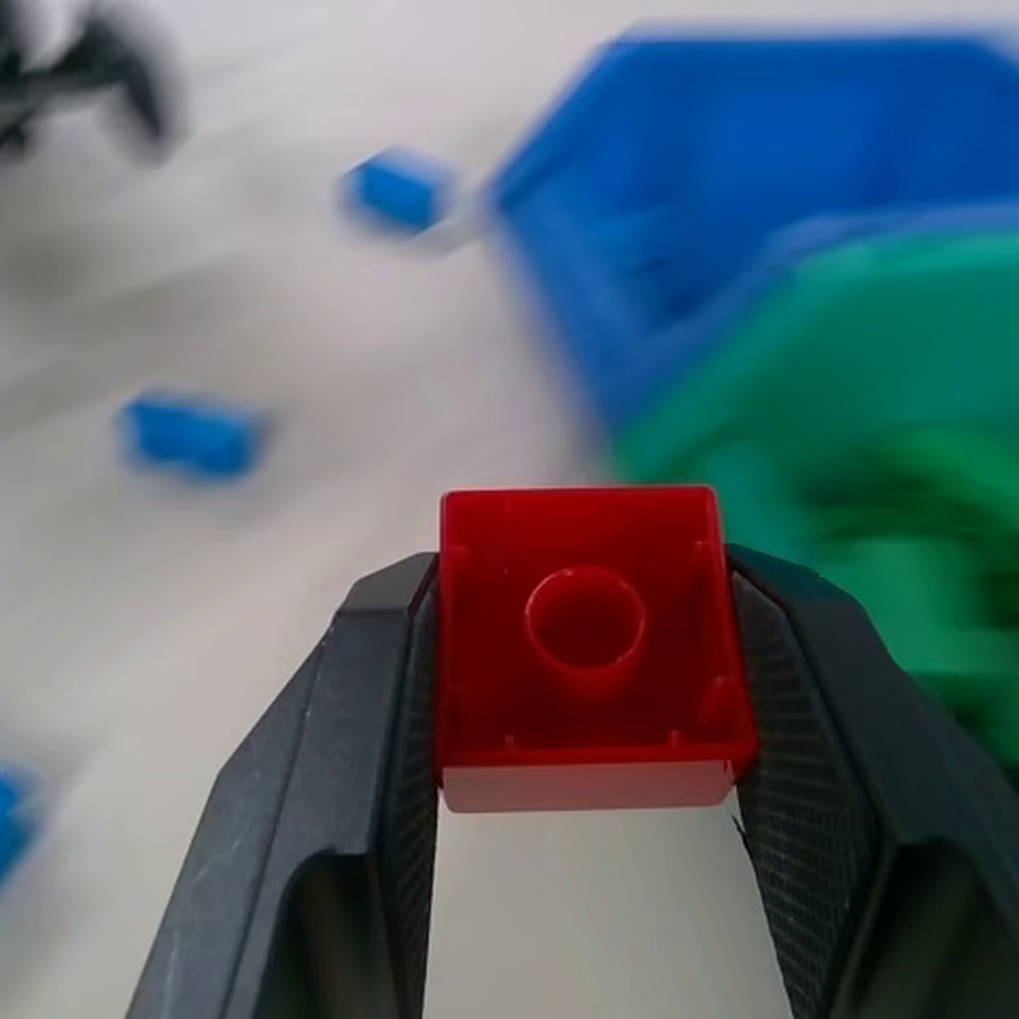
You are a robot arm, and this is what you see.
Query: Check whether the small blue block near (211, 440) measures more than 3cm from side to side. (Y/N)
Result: N.
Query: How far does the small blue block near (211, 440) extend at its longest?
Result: The span of the small blue block near (211, 440) along its longest direction is 3.5cm.
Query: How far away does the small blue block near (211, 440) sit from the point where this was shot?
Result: The range from the camera to the small blue block near (211, 440) is 21.6cm.
